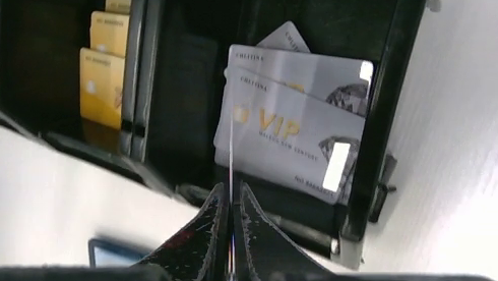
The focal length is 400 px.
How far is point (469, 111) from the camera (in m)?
0.202
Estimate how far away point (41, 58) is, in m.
0.268
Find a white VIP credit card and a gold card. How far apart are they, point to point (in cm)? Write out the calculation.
White VIP credit card: pixel (294, 141), depth ≈ 23.2 cm
Gold card: pixel (102, 69), depth ≈ 28.9 cm
Gap in the image plane ≈ 14.2 cm
Depth gap = 28.9 − 23.2 = 5.7 cm
Straight-line distance = √(gap in the image plane² + depth gap²) = √(14.2² + 5.7²) = 15.3 cm
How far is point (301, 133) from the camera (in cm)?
22.9
